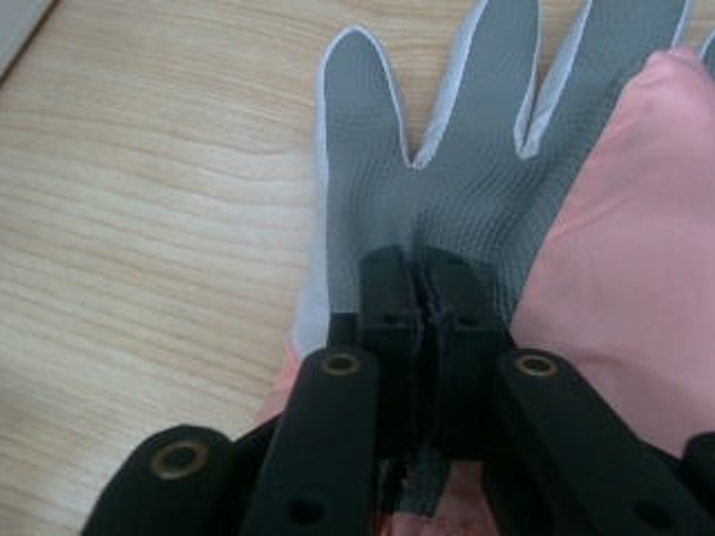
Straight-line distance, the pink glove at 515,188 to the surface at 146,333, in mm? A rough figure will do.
113
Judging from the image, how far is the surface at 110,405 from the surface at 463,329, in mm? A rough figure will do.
113
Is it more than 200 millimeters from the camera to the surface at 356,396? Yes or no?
no
